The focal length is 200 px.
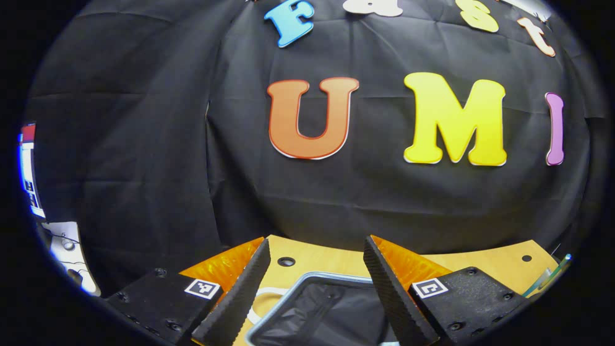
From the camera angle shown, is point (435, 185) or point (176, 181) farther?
point (176, 181)

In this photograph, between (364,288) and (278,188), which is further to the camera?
(278,188)

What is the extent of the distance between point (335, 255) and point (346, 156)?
1.104ft

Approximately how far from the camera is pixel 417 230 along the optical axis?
48.9 cm

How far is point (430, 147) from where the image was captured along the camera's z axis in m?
0.443

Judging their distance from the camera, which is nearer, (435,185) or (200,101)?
(435,185)

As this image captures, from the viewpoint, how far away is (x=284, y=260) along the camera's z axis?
0.506 meters

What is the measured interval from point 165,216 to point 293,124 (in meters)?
0.563

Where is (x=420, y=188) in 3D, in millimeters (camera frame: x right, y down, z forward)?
(305, 54, 469)

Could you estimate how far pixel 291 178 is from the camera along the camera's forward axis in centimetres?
61.5

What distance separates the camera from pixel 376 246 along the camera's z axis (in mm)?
125

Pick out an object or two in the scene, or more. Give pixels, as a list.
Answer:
- open suitcase (324, 320)

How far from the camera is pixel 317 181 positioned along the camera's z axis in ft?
1.916

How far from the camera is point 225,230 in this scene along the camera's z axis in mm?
717

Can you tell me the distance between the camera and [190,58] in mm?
507

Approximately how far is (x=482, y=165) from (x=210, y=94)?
95.5 centimetres

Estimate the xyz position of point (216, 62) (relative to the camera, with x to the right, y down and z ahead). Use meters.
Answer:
(-0.380, -0.487, 0.605)

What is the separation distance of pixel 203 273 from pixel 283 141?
0.555 m
